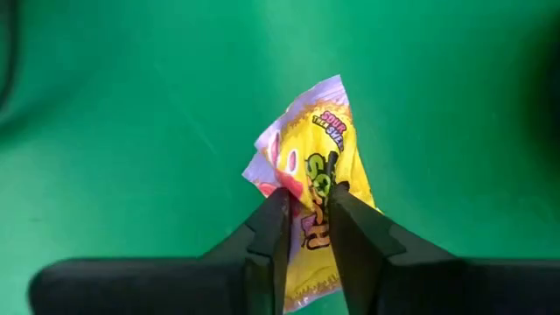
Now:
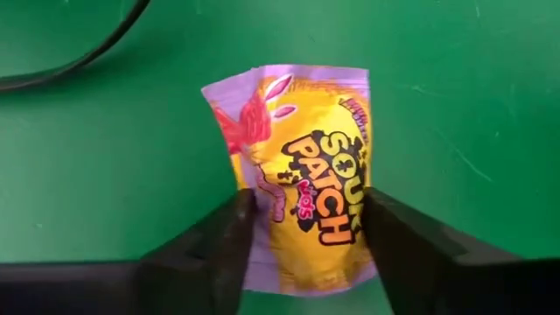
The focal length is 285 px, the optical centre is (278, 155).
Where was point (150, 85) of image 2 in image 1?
[57, 140]
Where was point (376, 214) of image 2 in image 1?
on the gripper
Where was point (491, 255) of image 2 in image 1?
on the gripper
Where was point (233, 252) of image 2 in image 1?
on the gripper
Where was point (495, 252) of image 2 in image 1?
on the gripper
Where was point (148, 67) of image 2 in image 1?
[54, 129]
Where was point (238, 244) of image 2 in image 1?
on the gripper
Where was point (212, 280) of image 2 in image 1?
on the gripper
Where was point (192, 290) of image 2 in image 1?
on the gripper
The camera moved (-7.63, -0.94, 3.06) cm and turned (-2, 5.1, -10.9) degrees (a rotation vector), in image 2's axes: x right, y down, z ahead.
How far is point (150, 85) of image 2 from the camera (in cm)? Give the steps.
Same point in image 1: (57, 140)
Lens distortion: small
Corrected for the turn = (57, 140) rotated by (2, -5.1, 10.9) degrees = (21, 81)
Parallax in x = 21 − 150 = -129 px
Pixels from centre = 21 − 278 = -257 px
Depth = (focal length × move right − pixels from centre × move ahead) ÷ parallax = (285 × (-7.63) − (-257) × 3.06) ÷ (-129) = (-2174.55 − (-786.42)) ÷ (-129) = -1388.13 ÷ (-129) = 10.8 cm
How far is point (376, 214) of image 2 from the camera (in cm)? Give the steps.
Same point in image 1: it moves with the camera, so can't triangulate
Estimated depth ≈ 9.0 cm
